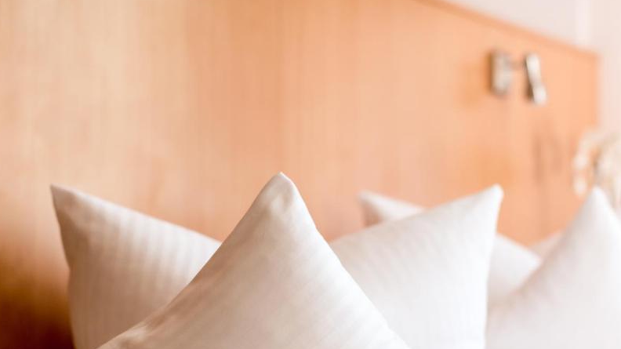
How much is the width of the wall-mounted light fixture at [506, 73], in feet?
Approx. 0.5 feet.

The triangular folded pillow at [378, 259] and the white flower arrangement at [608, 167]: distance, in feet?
Approx. 4.8 feet.

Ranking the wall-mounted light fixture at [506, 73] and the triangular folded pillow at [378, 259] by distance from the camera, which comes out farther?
The wall-mounted light fixture.

